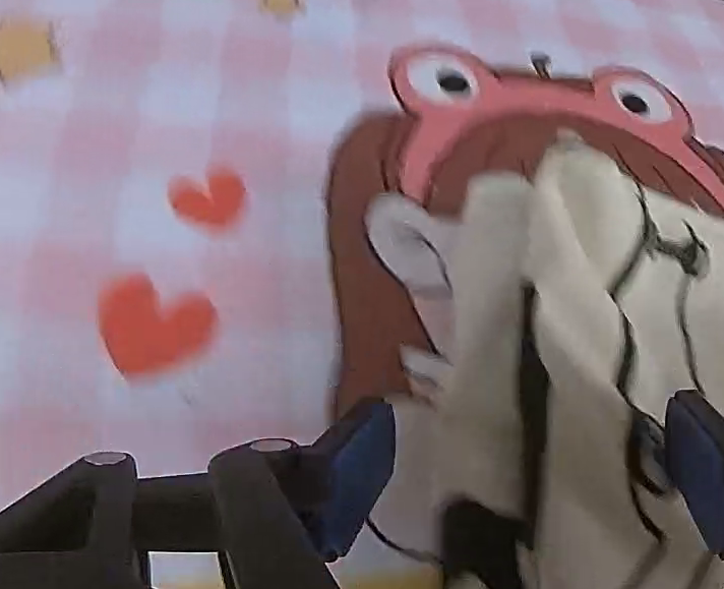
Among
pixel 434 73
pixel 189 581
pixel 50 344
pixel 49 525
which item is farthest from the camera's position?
pixel 434 73

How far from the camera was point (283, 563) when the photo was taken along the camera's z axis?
7.7 centimetres

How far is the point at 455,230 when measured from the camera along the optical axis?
0.253m

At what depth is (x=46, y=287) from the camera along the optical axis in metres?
0.210

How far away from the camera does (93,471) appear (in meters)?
0.096

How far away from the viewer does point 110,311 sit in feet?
0.691

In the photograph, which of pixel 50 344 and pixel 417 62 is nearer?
pixel 50 344

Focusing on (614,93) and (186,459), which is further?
(614,93)

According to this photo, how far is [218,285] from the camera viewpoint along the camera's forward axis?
0.733ft

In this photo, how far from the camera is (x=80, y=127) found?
0.244 meters

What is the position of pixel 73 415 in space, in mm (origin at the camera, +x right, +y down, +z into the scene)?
(-78, 33, 192)

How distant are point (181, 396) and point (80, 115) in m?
0.109

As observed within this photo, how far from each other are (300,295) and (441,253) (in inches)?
1.96

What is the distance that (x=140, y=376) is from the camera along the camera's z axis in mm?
203

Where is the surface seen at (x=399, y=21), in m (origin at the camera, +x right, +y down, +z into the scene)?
(0.013, -0.115, 0.310)

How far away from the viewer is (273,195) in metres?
0.245

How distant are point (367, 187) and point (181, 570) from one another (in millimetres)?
139

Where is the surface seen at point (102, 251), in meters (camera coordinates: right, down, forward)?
(-0.079, -0.011, 0.220)

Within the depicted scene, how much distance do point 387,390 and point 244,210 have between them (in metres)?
0.073

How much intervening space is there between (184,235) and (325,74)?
9.3 centimetres

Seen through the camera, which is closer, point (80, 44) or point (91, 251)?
point (91, 251)

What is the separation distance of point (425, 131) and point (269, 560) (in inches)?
8.64

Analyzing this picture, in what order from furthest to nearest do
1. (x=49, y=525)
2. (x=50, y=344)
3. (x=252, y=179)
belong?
(x=252, y=179)
(x=50, y=344)
(x=49, y=525)
